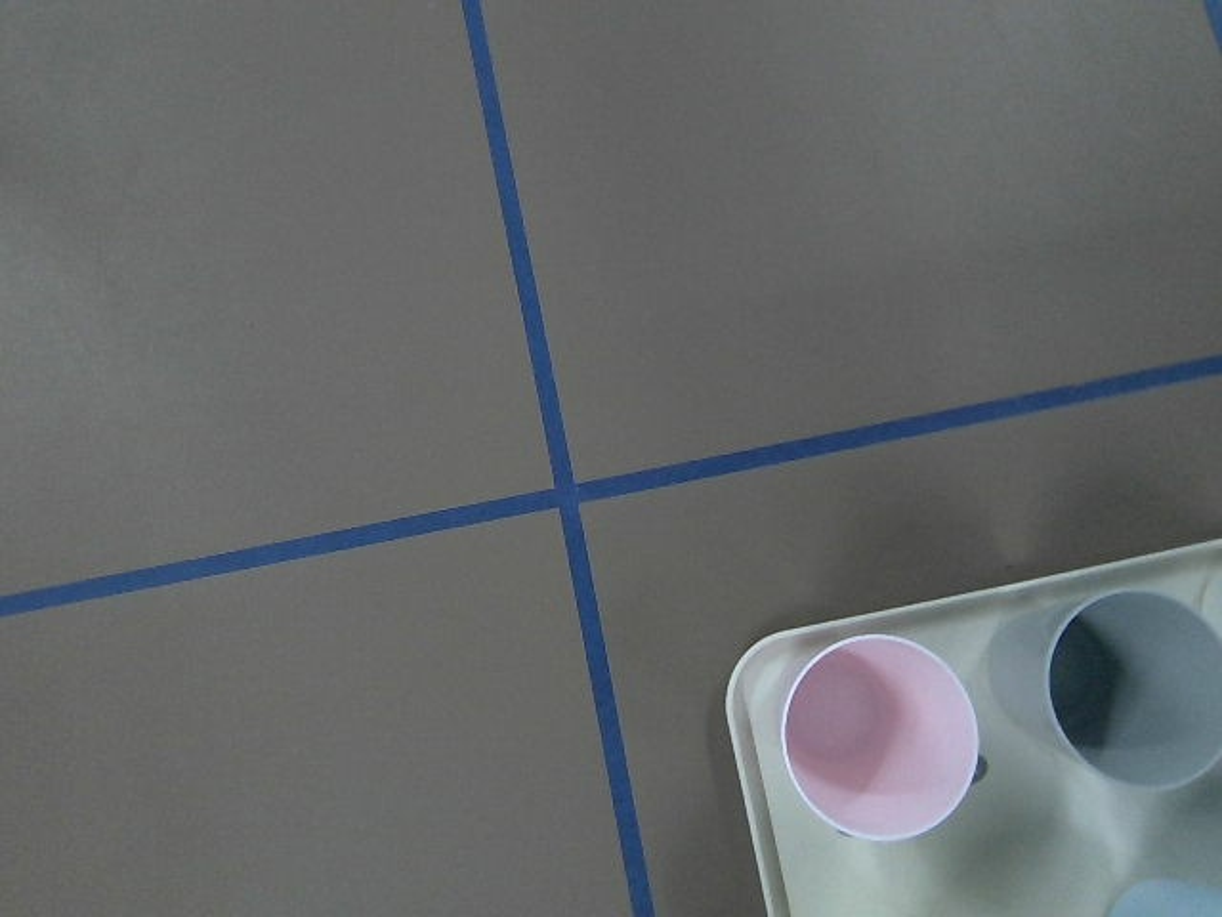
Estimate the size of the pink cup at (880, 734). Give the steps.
Real size ≈ 8.3 cm
Edge pixels: (880, 635), (880, 839)
Apparent size = 839 - 635 = 204 px
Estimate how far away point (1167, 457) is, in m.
0.446
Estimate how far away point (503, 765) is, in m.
0.424
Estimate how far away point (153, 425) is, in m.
0.452
